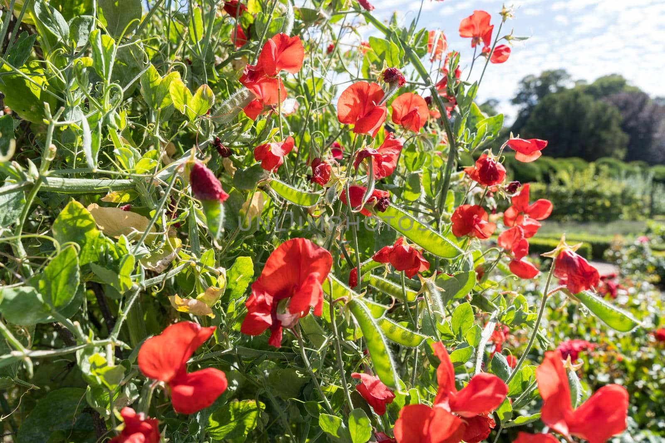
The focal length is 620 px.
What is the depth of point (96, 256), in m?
0.297
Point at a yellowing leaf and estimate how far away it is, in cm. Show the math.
Pixel: (190, 306)
Endpoints: (168, 299), (214, 314)
Size in the image = sqrt((214 - 168)**2 + (314 - 299)**2) = 48 px
Actual size ~ 2.7 cm
Depth = focal length * actual size / size in the image = 620 * 2.7 / 48 = 34.9 cm
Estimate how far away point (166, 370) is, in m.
0.267
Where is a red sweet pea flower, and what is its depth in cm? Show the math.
Pixel: (286, 289)
Endpoints: (256, 334), (316, 245)
Size in the image = sqrt((316 - 256)**2 + (334 - 245)**2) = 107 px
Actual size ~ 5.2 cm
Depth = focal length * actual size / size in the image = 620 * 5.2 / 107 = 30.1 cm
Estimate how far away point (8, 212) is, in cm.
29.7
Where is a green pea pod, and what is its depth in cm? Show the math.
Pixel: (375, 343)
Endpoints: (354, 298), (395, 388)
Size in the image = sqrt((395 - 354)**2 + (388 - 298)**2) = 99 px
Actual size ~ 4.8 cm
Depth = focal length * actual size / size in the image = 620 * 4.8 / 99 = 30.1 cm
